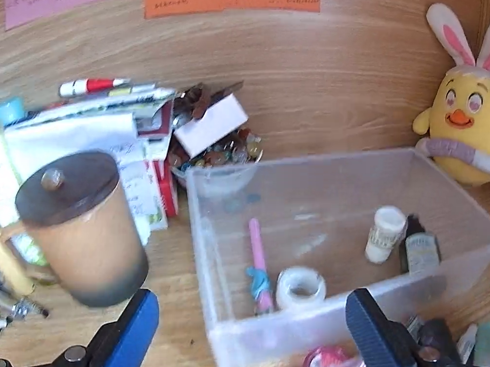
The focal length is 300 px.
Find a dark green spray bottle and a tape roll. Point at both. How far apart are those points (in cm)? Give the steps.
Dark green spray bottle: at (418, 248), depth ≈ 23.2 cm
Tape roll: at (301, 287), depth ≈ 23.1 cm
Offset across the image ≈ 11.0 cm
Depth offset = 23.2 − 23.1 = 0.1 cm
Straight-line distance = √(offset across the image² + depth offset²) = √(11.0² + 0.1²) = 11.0 cm
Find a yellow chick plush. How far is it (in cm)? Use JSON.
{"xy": [475, 134], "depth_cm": 31.1}
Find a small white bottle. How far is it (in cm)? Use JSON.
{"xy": [384, 231], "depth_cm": 24.3}
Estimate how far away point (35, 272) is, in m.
0.22
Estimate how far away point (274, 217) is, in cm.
32.3
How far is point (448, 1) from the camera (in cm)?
30.0
